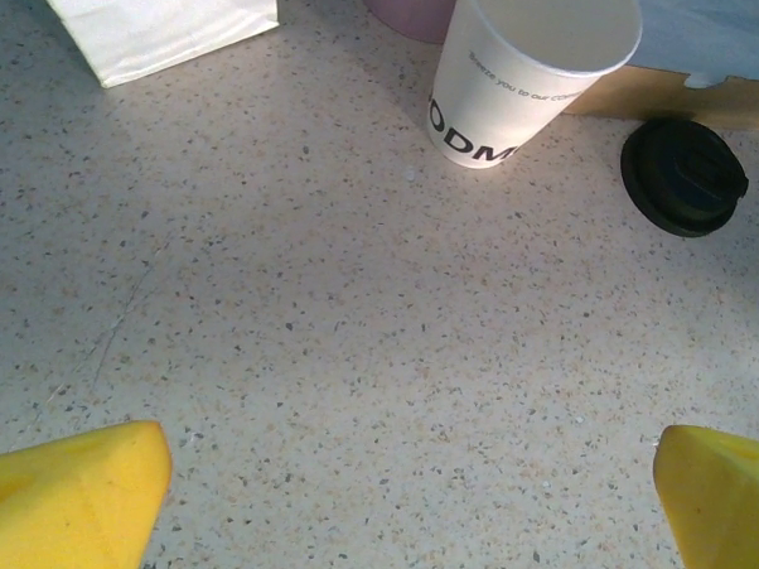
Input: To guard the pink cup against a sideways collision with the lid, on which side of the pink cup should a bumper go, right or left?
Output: right
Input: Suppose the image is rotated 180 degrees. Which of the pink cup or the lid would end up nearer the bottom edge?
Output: the pink cup
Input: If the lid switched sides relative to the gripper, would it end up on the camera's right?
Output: no
